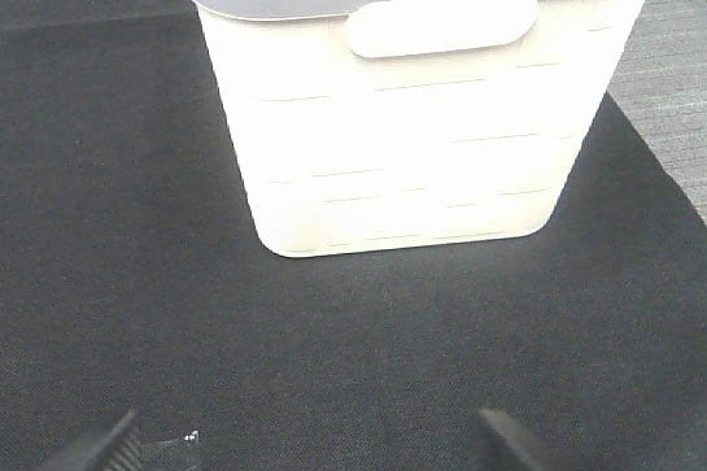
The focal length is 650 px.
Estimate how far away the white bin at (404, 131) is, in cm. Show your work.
Actual size ≈ 21.0 cm
Opposite edges: (228, 129), (588, 129)
Apparent size = 588 - 228 = 360 px
Distance from the camera = focal length * actual size / apparent size = 650 * 21.0 / 360 = 37.9 cm
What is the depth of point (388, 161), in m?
0.39
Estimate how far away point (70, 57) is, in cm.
63.5
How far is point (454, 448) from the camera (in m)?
0.37
